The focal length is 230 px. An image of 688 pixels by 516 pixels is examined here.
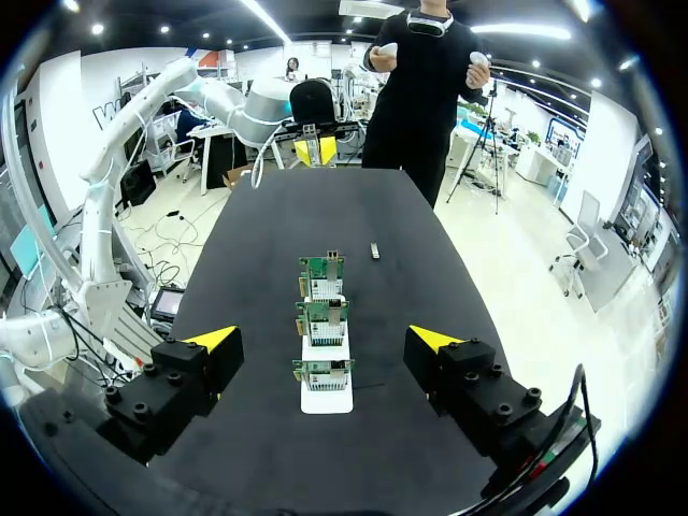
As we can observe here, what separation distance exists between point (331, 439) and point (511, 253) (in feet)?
7.289

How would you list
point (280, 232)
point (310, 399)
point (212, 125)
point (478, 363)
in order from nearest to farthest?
point (478, 363)
point (310, 399)
point (280, 232)
point (212, 125)

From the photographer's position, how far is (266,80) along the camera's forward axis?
1.267ft

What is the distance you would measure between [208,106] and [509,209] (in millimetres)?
3155

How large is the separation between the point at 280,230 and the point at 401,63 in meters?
0.833

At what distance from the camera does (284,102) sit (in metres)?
0.405

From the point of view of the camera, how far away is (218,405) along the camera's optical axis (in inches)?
10.99

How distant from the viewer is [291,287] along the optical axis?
1.527 ft

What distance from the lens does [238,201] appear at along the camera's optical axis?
710 mm

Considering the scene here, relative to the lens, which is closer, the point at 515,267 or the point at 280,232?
the point at 280,232

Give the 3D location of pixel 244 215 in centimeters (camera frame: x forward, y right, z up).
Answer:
(65.3, -26.4, 11.0)

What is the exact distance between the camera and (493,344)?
341 millimetres

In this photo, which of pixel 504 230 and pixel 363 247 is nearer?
pixel 363 247

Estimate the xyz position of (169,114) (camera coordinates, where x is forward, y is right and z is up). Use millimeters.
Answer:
(2415, -2569, 2174)

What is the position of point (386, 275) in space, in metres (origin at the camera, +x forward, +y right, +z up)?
(0.483, 0.119, -0.053)

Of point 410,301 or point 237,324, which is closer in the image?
point 237,324

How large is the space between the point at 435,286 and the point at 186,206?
8.225 feet

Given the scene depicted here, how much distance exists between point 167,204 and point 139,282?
4.467 ft

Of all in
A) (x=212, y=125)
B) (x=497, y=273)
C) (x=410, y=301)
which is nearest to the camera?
(x=410, y=301)

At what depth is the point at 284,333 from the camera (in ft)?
1.275

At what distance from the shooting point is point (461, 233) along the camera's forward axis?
72.66 inches

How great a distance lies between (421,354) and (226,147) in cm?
255.6

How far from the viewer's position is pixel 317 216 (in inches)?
25.20
